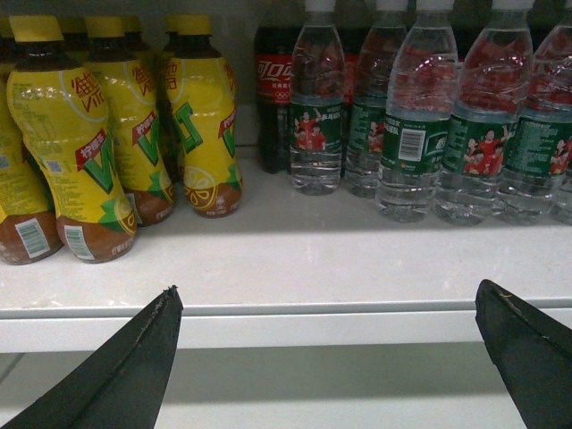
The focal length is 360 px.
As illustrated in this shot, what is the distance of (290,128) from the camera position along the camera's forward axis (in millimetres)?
439

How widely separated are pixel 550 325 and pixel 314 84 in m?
0.365

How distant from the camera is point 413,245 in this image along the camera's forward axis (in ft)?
1.209

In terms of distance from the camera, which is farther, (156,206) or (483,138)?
(156,206)

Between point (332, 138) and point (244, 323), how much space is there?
243mm

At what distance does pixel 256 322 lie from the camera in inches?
11.52

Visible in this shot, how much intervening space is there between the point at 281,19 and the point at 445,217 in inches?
13.00

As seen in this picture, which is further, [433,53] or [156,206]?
[156,206]

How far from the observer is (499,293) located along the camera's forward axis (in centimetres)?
9.1

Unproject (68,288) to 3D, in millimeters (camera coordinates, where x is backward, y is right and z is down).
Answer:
(-308, -194, 55)

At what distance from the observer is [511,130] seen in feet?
1.115

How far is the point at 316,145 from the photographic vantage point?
1.398ft

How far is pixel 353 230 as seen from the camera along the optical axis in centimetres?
39.5

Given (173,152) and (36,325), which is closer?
(36,325)

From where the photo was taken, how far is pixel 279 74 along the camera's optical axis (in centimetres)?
44.0

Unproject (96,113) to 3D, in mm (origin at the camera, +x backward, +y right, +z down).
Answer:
(-280, -154, -88)

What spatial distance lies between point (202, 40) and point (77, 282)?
9.83 inches

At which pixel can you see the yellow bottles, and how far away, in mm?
[68,142], 275 mm
